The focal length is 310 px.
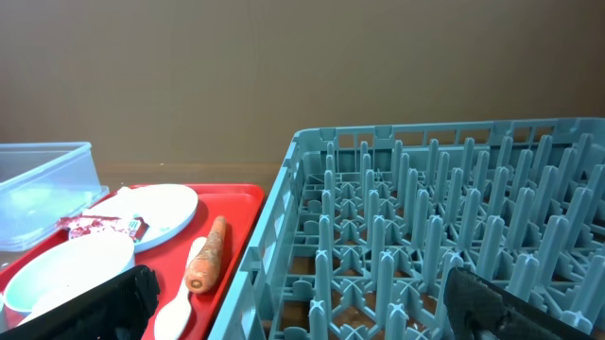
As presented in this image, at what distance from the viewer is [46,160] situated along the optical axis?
59.3cm

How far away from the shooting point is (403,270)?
342 millimetres

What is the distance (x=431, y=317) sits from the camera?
0.909ft

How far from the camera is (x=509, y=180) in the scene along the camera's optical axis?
0.48 metres

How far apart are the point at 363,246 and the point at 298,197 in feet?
0.42

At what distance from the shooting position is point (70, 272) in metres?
0.35

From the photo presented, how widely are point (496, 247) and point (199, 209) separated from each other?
1.366 feet

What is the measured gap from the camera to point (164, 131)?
2.260 feet

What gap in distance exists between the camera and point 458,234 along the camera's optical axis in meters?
0.39

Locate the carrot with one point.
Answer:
[209, 250]

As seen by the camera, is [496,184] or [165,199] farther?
[165,199]

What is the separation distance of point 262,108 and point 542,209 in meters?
0.48

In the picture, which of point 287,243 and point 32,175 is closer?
point 287,243

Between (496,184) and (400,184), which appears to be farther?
(400,184)

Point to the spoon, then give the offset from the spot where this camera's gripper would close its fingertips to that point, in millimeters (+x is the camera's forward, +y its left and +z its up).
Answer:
(180, 293), offset (243, 132, -102)

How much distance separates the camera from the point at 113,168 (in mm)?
717

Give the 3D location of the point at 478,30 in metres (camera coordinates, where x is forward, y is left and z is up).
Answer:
(0.503, -0.297, 0.230)

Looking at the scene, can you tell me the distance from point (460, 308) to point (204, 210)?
0.47 metres

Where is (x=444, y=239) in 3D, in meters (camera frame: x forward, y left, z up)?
(0.370, -0.176, -0.085)
